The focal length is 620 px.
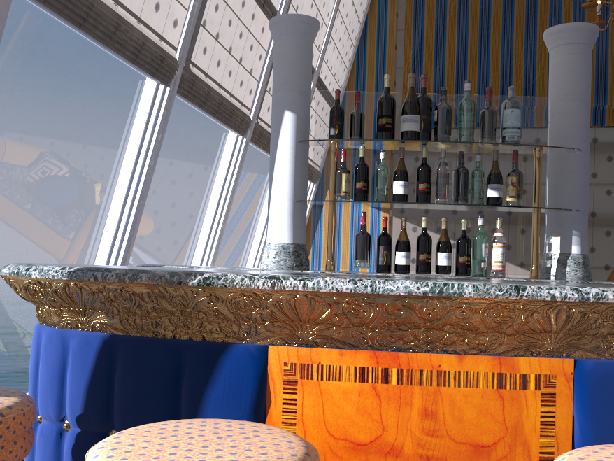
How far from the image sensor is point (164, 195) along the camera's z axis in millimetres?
26506

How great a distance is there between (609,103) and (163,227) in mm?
21445

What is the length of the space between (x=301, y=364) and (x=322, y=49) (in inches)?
229

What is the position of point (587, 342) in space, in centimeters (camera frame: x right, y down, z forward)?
(63, 25, 140)

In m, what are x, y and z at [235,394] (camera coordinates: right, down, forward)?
(-0.17, 0.38, 1.43)

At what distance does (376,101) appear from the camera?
9.21ft

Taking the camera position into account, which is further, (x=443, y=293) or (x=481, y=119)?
(x=481, y=119)

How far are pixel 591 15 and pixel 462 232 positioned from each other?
6.15m

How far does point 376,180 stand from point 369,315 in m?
1.36

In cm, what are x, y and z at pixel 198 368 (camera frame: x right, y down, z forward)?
(-26, 33, 146)

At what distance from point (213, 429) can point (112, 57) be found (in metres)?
26.8

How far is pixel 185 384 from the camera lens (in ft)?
4.80

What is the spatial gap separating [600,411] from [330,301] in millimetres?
659

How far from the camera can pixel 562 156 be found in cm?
274

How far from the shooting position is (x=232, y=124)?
4918 millimetres

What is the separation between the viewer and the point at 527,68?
7.65m

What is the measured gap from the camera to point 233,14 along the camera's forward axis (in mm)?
4471

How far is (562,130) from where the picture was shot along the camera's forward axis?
2.75 meters

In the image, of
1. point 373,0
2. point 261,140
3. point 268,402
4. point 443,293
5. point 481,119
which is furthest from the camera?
point 373,0

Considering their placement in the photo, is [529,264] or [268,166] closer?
[529,264]

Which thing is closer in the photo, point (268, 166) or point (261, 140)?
point (261, 140)

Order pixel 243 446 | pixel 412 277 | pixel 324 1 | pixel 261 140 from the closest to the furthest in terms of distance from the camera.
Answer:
pixel 243 446 < pixel 412 277 < pixel 261 140 < pixel 324 1

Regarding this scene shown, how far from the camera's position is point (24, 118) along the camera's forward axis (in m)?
23.2
